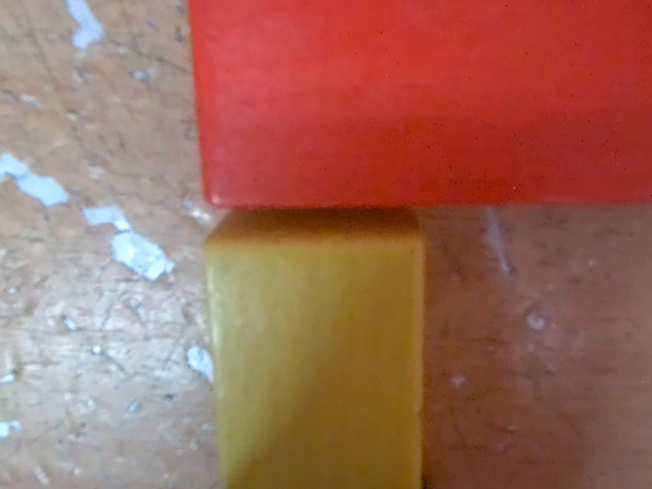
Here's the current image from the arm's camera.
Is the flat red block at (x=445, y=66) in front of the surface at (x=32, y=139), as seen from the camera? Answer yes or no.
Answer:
Yes
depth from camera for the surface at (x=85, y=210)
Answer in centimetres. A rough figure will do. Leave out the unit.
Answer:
9
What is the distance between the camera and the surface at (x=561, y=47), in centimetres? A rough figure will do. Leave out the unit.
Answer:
6
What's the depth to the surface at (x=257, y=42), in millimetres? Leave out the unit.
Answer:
64
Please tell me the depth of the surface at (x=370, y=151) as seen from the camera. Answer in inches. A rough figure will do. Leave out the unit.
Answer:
3
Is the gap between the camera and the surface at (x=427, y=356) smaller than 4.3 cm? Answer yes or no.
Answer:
No
